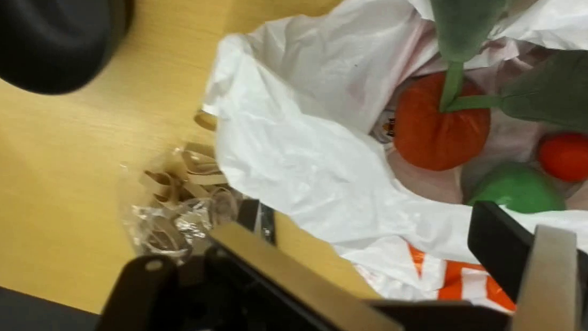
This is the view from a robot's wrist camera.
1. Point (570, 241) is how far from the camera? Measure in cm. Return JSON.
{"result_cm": 11.7}
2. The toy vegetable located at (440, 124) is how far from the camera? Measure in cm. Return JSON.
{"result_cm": 32.2}
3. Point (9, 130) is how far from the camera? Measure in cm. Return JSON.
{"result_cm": 49.5}
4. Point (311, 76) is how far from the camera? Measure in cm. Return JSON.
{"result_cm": 38.2}
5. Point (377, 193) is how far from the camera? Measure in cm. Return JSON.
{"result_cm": 29.1}
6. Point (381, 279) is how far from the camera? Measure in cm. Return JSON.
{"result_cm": 44.2}
